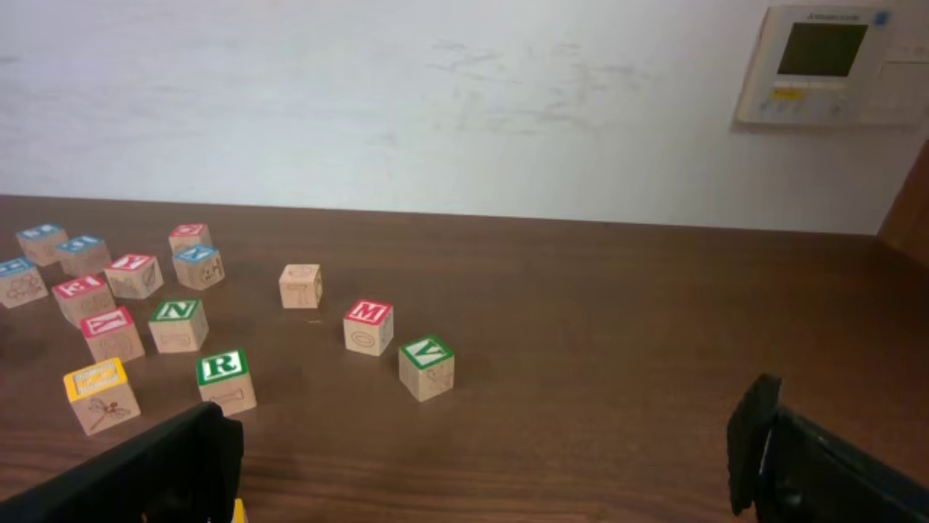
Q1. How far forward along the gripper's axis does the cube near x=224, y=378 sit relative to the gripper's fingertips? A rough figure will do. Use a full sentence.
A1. Measured along the approach axis, the fingertips are short of the cube near x=224, y=378 by 174 millimetres.

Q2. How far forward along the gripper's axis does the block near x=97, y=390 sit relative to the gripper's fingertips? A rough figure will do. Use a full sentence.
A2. Measured along the approach axis, the fingertips are short of the block near x=97, y=390 by 159 millimetres.

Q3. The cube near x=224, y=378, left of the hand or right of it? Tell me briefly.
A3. The cube near x=224, y=378 lies to the gripper's left.

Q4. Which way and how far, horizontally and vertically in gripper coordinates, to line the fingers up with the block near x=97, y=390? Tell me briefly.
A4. Shift 229 millimetres to the left and 124 millimetres down.

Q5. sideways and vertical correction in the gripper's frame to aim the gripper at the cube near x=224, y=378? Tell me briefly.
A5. You'd move 156 millimetres to the left and 126 millimetres down.

